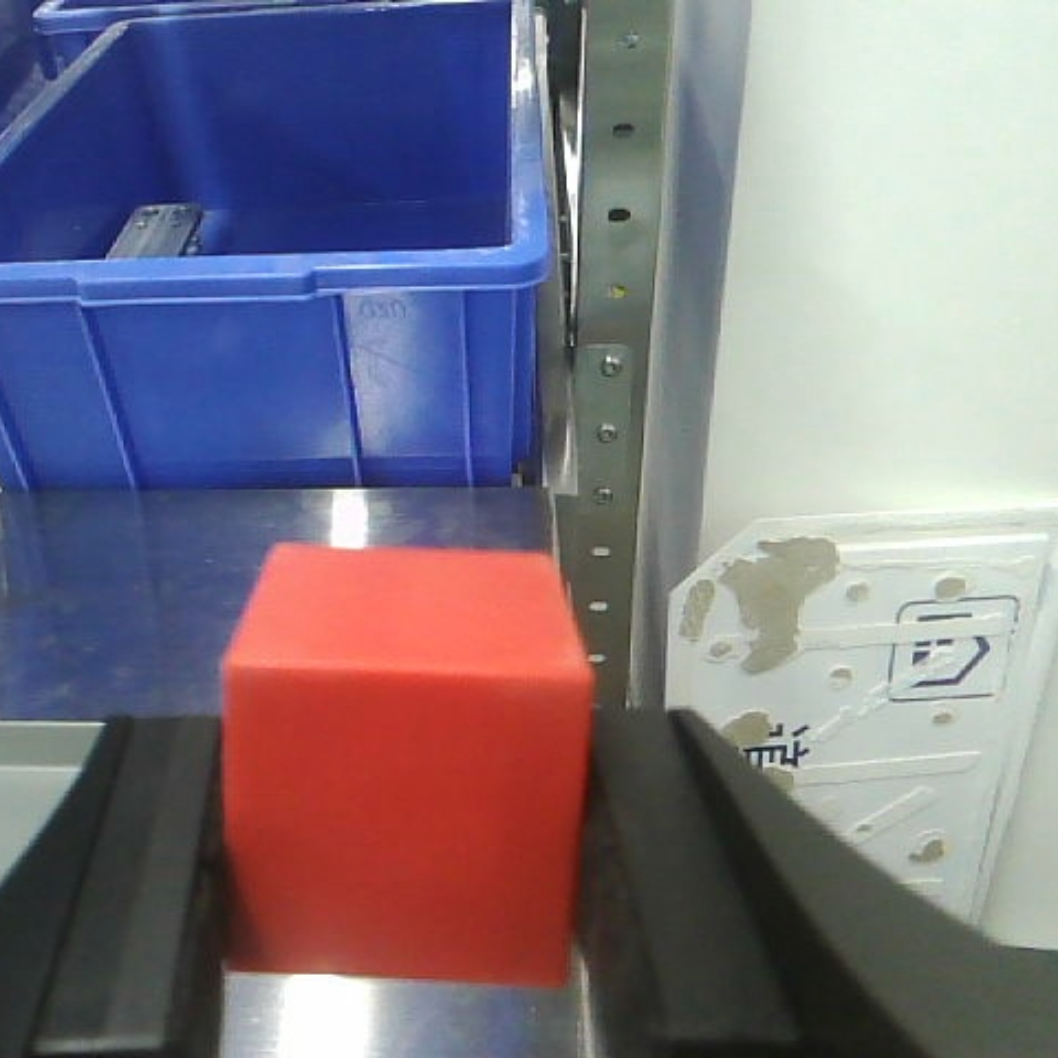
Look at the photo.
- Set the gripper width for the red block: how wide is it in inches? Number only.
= 1.3
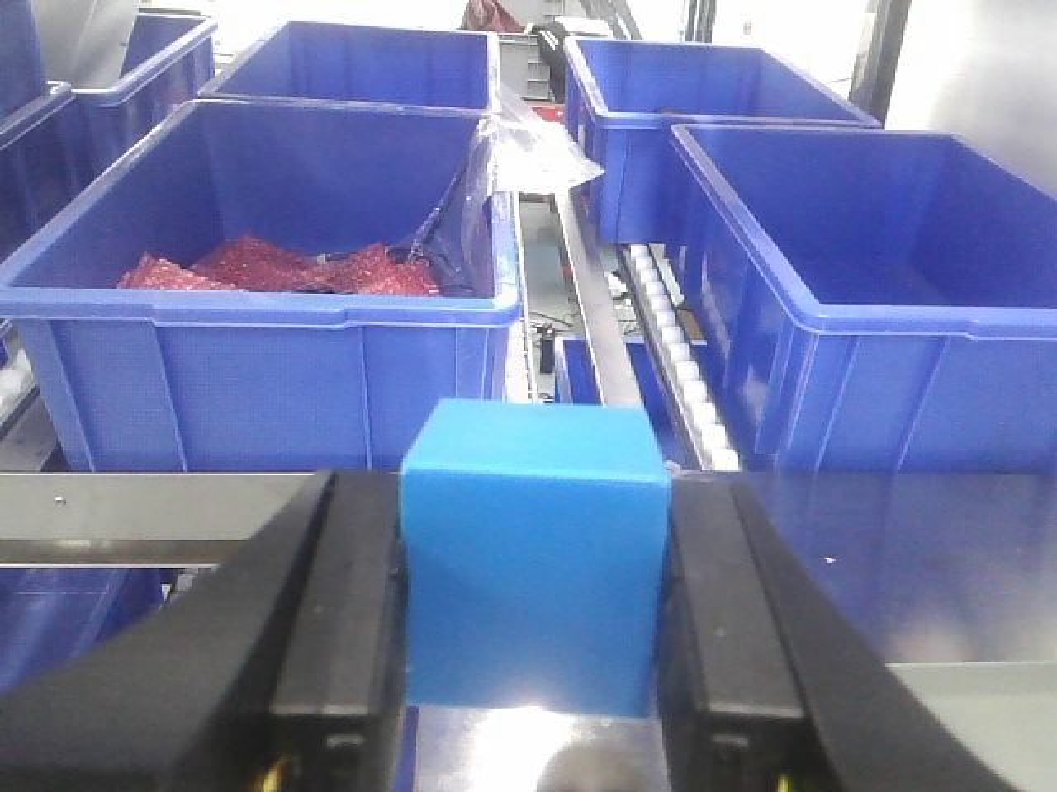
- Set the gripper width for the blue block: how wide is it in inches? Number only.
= 1.3
